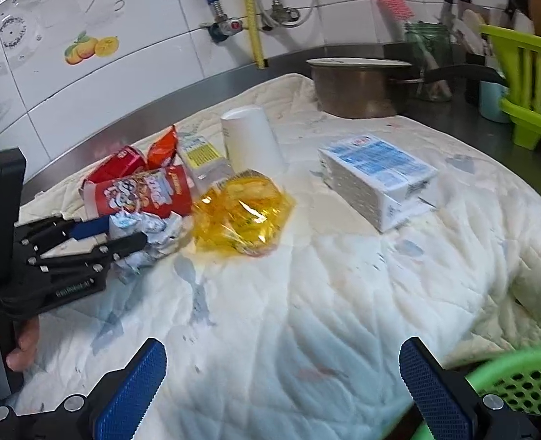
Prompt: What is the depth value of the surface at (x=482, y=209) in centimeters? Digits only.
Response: 22.0

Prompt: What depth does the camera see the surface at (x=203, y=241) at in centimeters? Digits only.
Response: 26.3

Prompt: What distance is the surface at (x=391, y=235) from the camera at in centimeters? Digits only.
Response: 23.2

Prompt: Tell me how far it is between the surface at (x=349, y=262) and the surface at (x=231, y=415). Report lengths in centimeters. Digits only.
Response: 13.7

